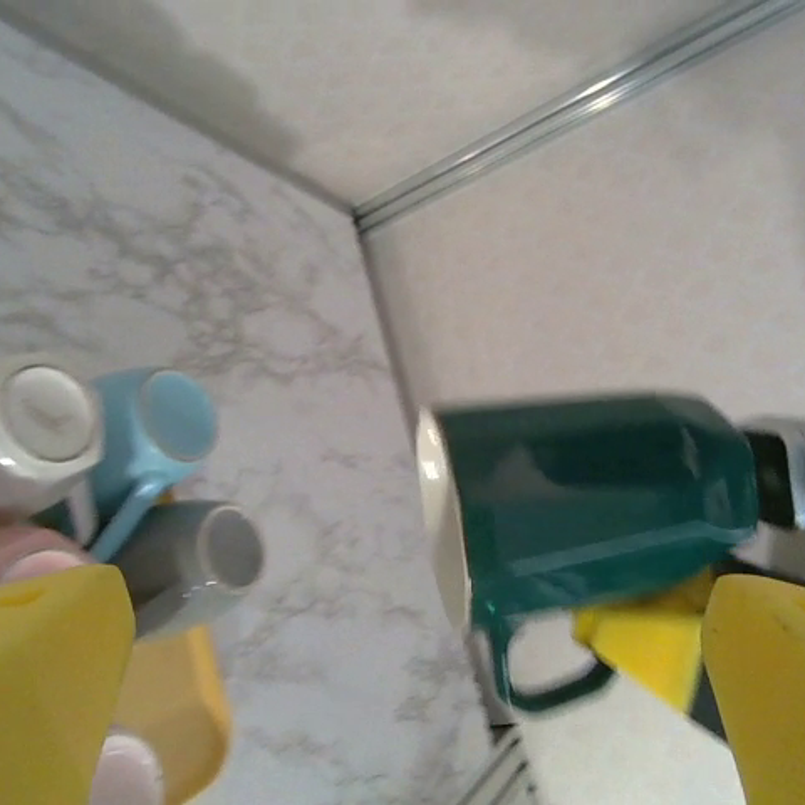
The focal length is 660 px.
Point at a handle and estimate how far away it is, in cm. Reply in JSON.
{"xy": [599, 675], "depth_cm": 24.4}
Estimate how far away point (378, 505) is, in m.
0.72
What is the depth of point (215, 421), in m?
0.39
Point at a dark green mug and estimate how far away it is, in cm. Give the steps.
Pixel: (566, 503)
Opposite edges: (434, 566), (753, 530)
Size in pixels = √((753 - 434)² + (566 - 530)²) = 321 px
Physical size ≈ 11.2 cm
Depth = focal length × physical size / size in pixels = 660 × 11.2 / 321 = 23.0 cm
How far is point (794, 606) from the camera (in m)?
0.08
